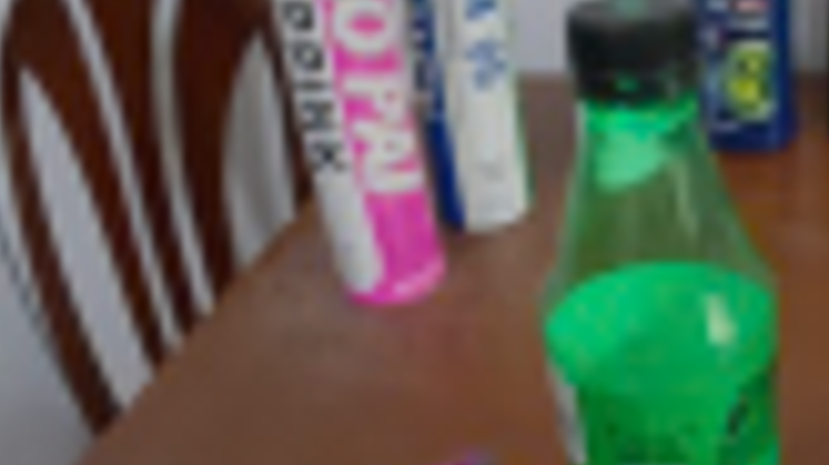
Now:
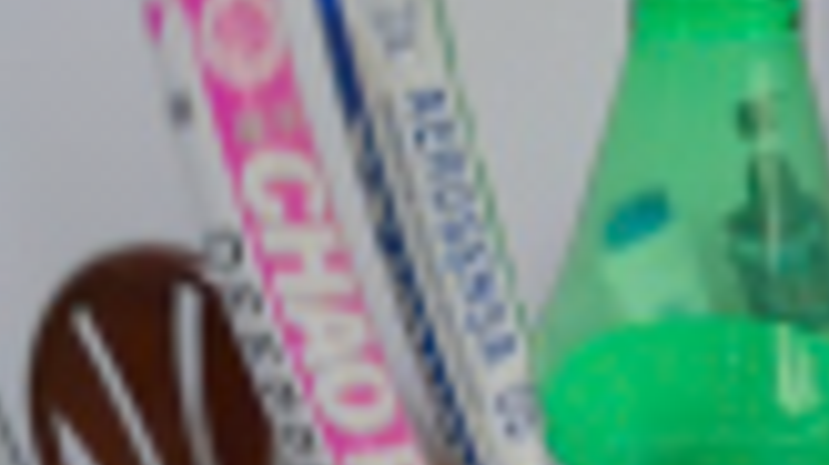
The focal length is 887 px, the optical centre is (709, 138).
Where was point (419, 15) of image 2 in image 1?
out of view
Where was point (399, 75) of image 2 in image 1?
out of view
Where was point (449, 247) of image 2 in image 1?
out of view
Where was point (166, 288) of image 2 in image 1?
out of view
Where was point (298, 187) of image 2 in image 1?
out of view
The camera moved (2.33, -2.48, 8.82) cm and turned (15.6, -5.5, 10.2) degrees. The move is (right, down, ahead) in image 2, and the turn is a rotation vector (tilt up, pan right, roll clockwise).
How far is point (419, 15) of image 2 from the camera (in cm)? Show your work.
Same point in image 1: out of view, so can't triangulate
Depth ≈ 43.3 cm
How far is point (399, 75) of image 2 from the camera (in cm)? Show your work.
Same point in image 1: out of view, so can't triangulate
Depth ≈ 42.8 cm
